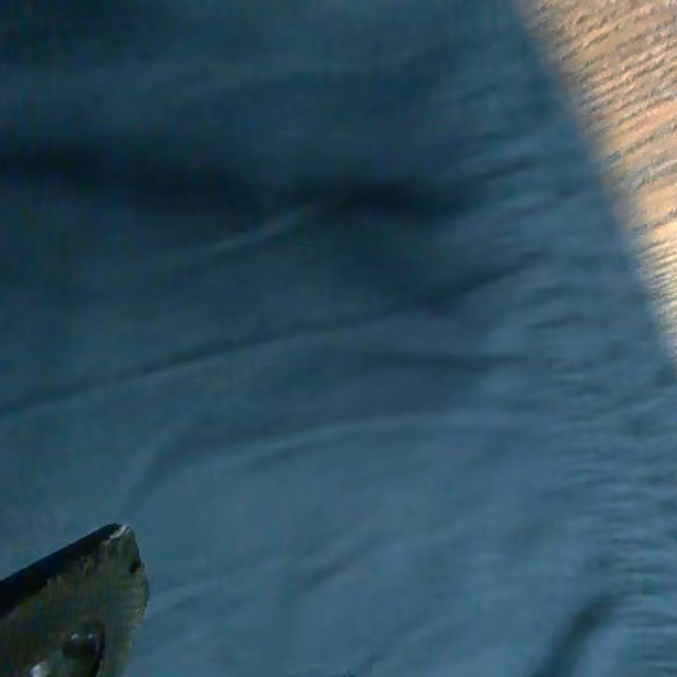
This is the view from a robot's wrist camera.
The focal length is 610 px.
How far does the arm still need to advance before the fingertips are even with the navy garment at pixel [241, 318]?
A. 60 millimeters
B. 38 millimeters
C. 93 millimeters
C. 93 millimeters
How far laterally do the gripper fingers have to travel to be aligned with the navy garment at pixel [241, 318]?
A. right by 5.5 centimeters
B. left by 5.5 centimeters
B. left by 5.5 centimeters
